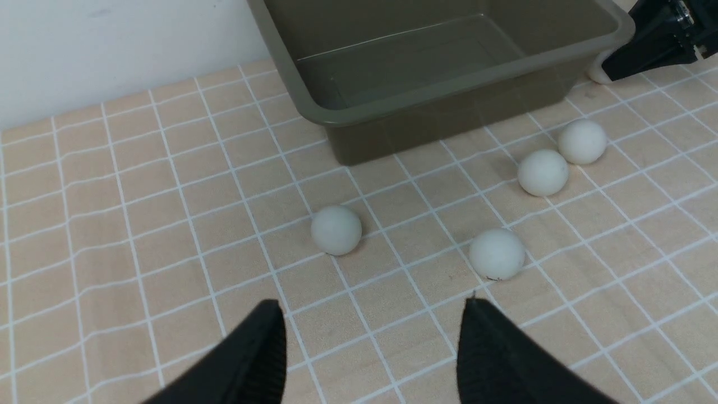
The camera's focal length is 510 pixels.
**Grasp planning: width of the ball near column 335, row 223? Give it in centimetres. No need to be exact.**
4cm.

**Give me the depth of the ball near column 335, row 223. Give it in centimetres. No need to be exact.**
38cm.

